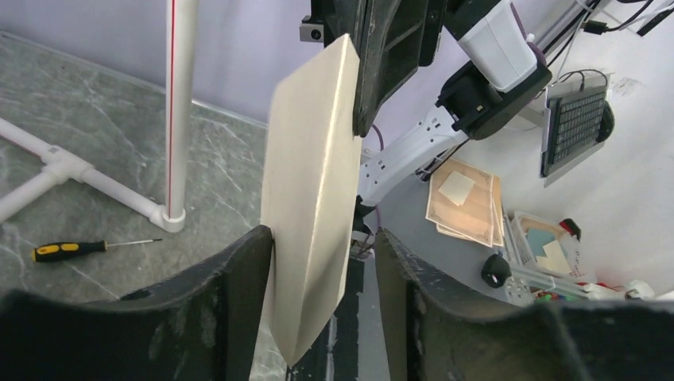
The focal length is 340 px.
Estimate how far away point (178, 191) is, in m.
0.483
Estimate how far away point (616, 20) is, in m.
0.522
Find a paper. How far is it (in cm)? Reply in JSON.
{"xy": [457, 186], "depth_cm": 93.5}
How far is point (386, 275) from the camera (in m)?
0.108
